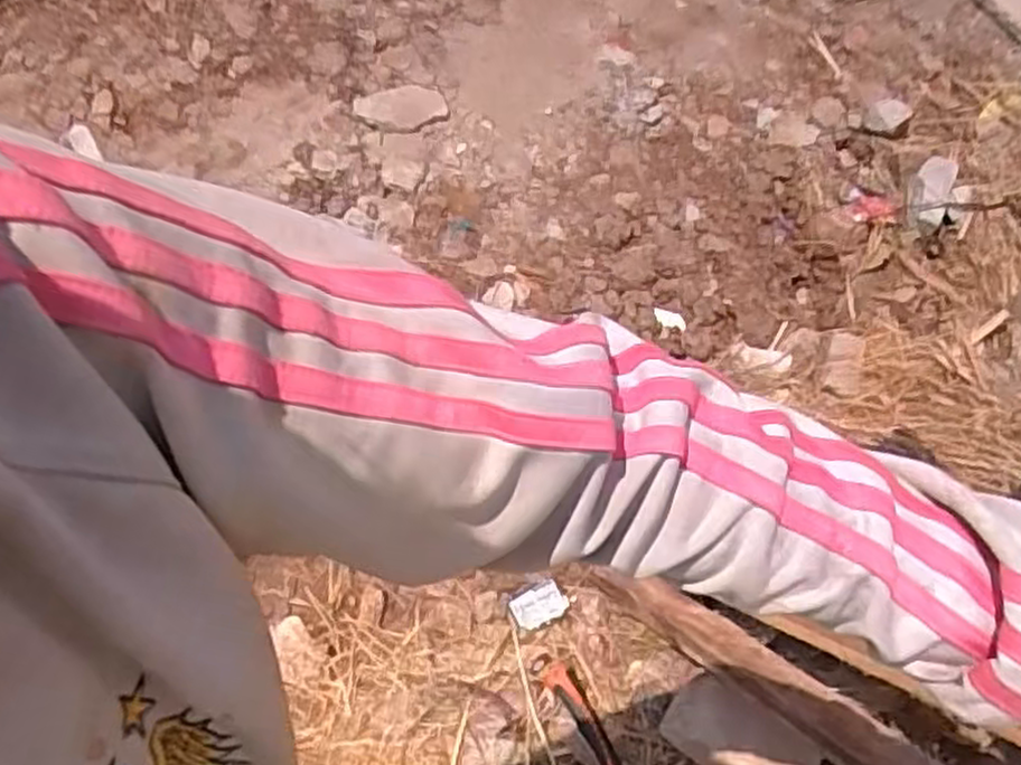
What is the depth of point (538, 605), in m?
1.389
